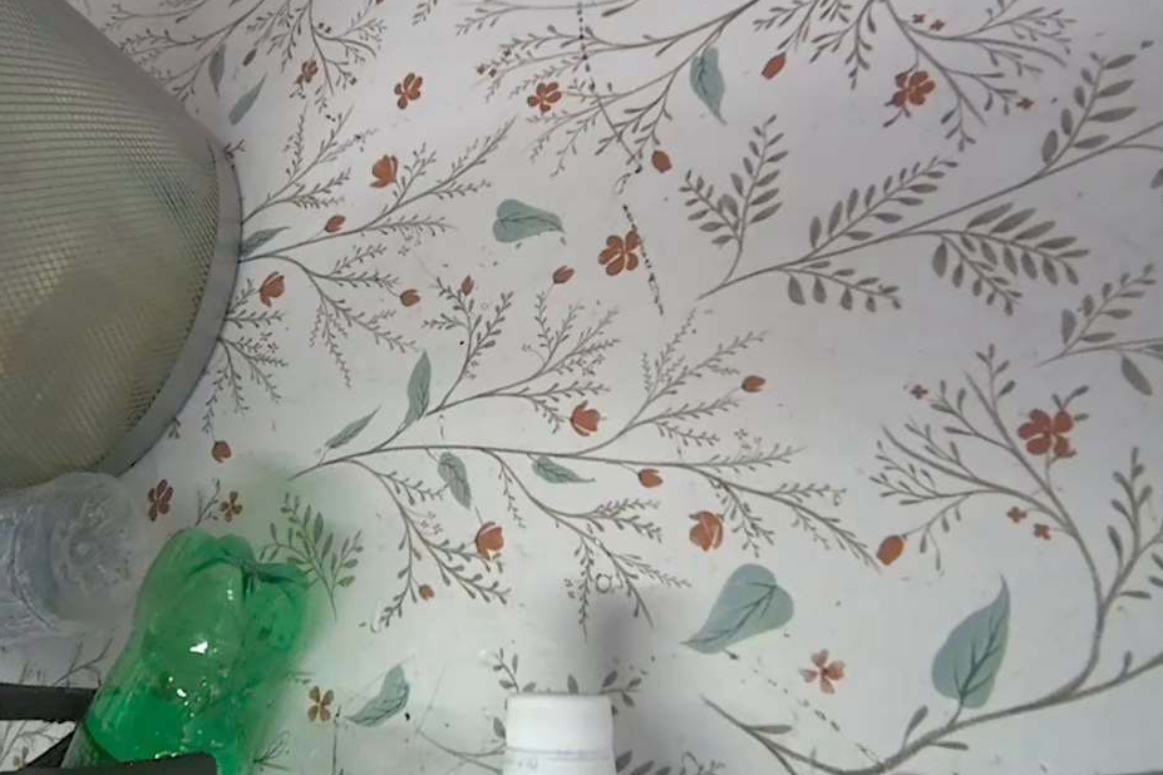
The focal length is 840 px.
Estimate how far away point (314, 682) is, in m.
0.325
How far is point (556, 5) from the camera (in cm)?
37.2
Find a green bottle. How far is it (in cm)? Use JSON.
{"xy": [221, 610], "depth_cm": 31.9}
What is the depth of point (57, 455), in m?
0.383
